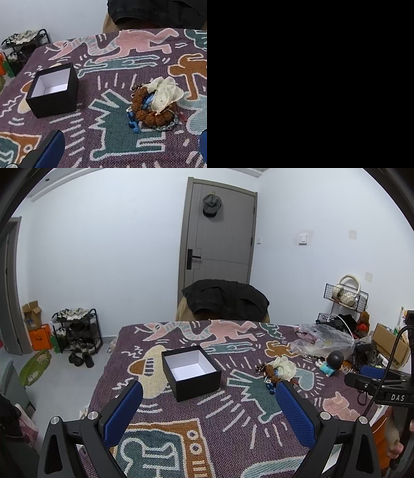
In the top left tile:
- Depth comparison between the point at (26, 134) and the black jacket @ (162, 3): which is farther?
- the black jacket @ (162, 3)
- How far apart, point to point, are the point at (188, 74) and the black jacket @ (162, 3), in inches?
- 17.5 in
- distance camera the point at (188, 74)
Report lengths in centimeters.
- 39.9 cm
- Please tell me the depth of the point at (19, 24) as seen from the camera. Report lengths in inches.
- 78.8 in
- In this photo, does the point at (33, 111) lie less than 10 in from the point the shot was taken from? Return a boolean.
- false
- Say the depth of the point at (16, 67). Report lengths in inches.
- 86.6 in
